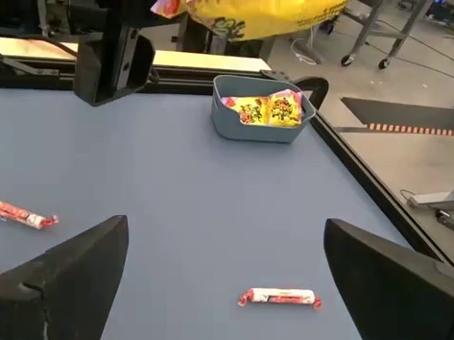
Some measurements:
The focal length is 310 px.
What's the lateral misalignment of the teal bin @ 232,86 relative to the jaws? 43 mm right
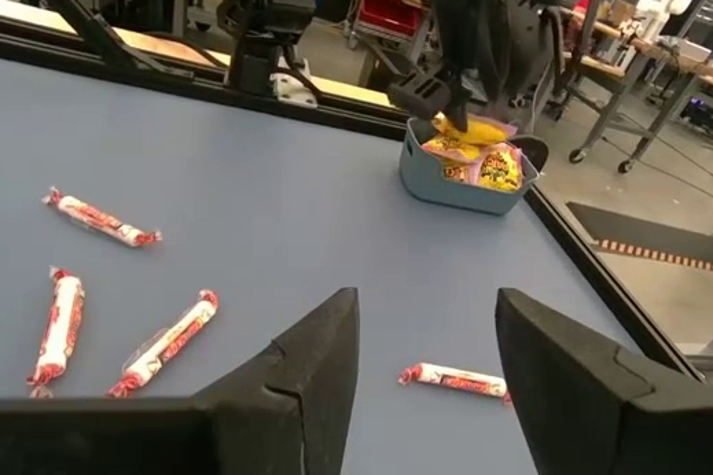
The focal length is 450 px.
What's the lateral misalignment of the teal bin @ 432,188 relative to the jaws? 37 mm right
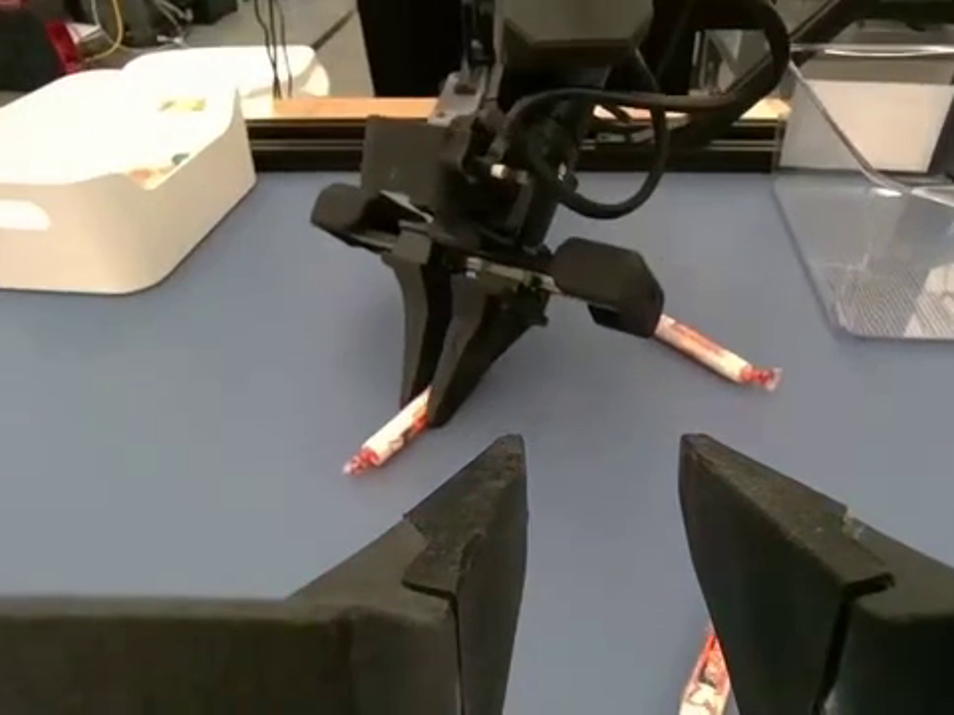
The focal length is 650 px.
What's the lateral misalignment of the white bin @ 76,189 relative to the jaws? 275 mm left
